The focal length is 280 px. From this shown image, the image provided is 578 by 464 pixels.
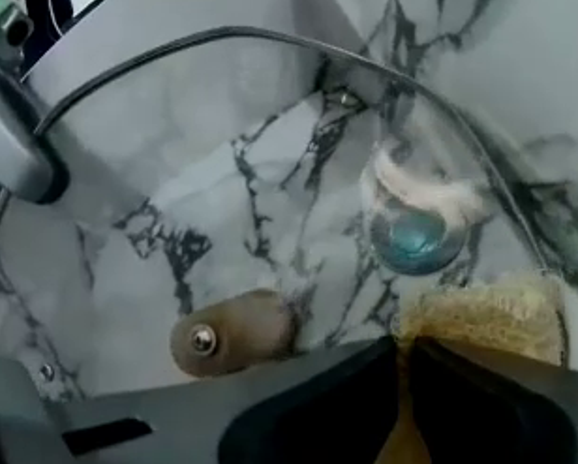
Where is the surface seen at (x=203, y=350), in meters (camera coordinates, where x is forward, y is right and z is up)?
(0.145, -0.044, -0.057)

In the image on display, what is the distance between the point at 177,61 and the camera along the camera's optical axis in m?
0.232

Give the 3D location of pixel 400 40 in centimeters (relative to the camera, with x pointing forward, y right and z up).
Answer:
(11.8, 5.0, 9.9)

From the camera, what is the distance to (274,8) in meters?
0.217

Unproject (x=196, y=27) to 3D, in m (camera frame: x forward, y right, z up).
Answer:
(0.215, -0.090, 0.163)

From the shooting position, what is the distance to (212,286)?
212mm

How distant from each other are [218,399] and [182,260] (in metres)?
0.184

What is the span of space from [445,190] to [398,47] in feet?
0.306

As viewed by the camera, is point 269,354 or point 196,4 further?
point 196,4

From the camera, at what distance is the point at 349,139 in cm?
22.4

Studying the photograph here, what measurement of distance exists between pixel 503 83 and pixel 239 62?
0.786 ft

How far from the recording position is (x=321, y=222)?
194mm

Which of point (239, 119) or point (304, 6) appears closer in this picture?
point (304, 6)

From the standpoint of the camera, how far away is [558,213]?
0.260 ft

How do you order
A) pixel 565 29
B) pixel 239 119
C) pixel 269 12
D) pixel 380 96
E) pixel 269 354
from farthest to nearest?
1. pixel 239 119
2. pixel 269 12
3. pixel 380 96
4. pixel 269 354
5. pixel 565 29

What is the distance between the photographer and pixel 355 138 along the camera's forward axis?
22.2cm

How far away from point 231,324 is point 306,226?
8.1 cm

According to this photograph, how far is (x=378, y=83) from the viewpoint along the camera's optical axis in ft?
0.599

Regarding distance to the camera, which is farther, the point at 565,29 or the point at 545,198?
the point at 545,198

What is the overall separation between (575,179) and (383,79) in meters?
0.144

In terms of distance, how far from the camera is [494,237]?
0.128 metres

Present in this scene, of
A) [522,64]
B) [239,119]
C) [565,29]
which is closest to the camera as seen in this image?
[565,29]

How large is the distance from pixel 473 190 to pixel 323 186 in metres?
0.108
